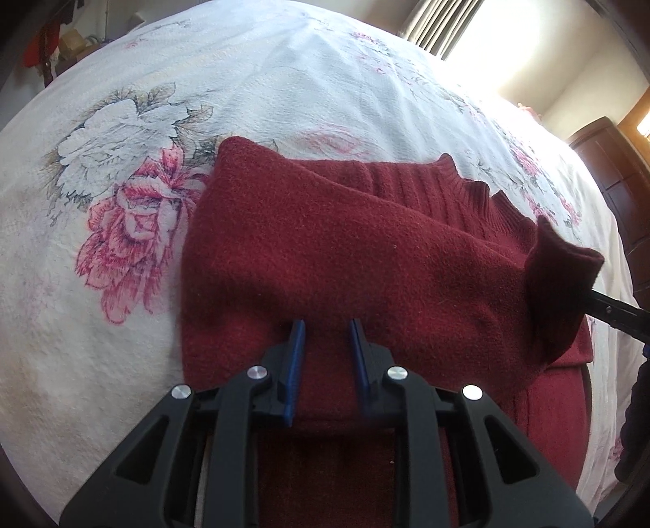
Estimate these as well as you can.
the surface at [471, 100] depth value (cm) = 52.3
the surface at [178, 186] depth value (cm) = 13.3
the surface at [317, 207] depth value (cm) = 14.0
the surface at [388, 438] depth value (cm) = 10.1
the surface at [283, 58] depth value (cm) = 30.3
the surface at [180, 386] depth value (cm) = 6.6
